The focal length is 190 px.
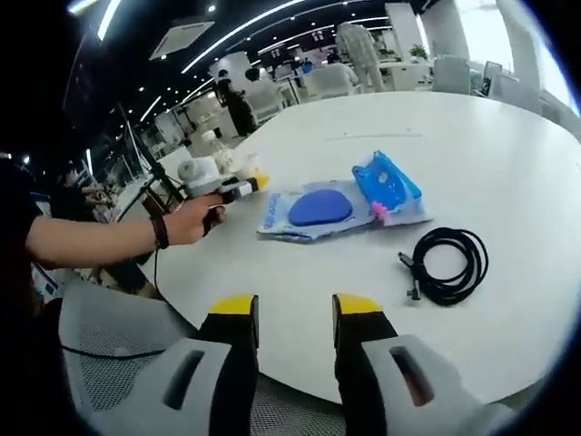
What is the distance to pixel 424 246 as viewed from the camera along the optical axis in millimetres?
206

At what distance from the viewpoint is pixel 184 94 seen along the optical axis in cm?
429.7

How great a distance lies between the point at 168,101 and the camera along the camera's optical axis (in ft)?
13.62

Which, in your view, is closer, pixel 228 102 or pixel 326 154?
pixel 326 154

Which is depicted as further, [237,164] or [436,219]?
[237,164]

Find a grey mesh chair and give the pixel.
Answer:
(118, 341)

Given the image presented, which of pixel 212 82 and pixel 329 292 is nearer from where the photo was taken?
pixel 329 292

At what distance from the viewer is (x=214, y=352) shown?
0.179ft

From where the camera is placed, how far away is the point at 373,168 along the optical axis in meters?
0.30

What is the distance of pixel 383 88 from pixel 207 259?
2.79 metres

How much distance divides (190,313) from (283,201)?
27.4 cm

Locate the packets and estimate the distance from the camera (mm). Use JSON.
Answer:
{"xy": [320, 208], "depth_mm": 321}

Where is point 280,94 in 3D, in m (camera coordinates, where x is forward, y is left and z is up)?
(2.969, 0.250, 2.167)

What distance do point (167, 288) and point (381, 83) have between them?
2862mm

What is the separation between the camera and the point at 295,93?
10.330 feet

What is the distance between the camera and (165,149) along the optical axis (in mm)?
4679

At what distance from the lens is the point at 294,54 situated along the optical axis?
248.2 centimetres

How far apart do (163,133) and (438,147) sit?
648.2 cm

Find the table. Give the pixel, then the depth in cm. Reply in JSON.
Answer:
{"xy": [436, 123], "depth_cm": 42.1}

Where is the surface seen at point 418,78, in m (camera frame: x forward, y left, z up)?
(1.734, -1.748, 1.912)
